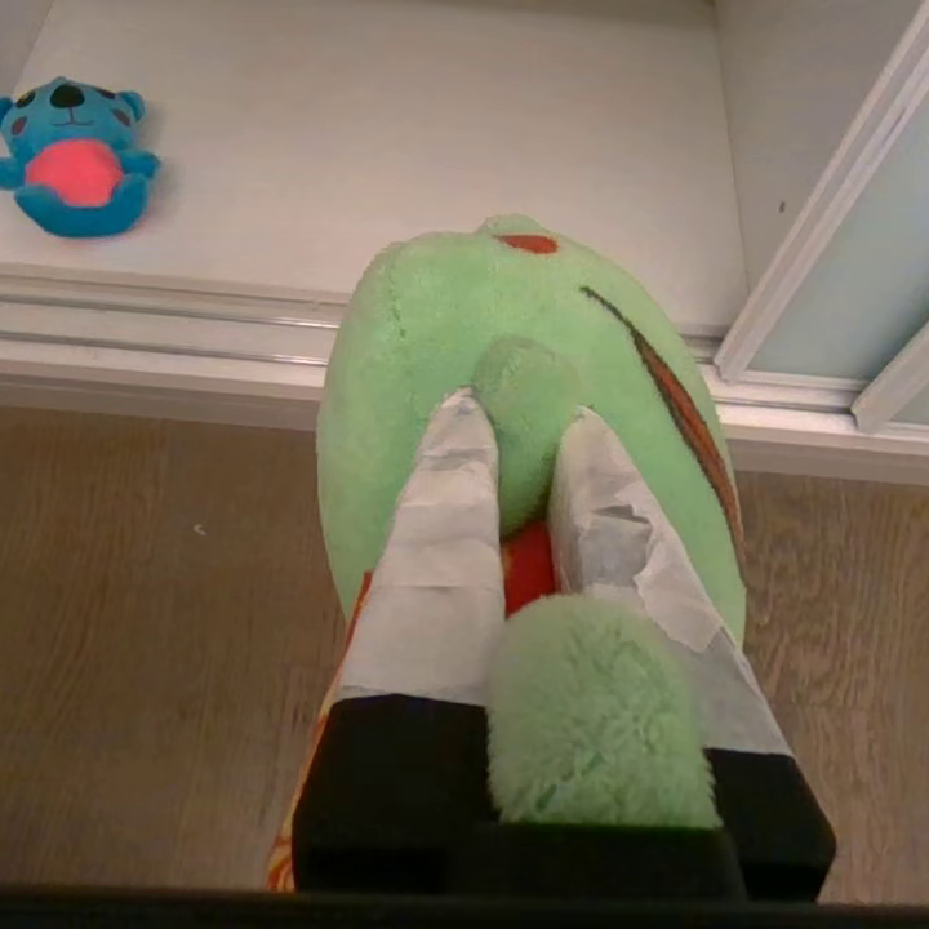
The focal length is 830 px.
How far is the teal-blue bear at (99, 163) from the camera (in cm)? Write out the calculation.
True span ≈ 13.4 cm
Edges: (8, 145), (154, 175)
Apparent span = √((154 - 8)² + (175 - 145)²) = 149 px
Distance = focal length × true span / apparent span = 830 × 13.4 / 149 = 74.6 cm
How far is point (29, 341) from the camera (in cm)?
76.8
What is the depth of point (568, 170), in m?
0.872
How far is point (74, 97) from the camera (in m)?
0.785
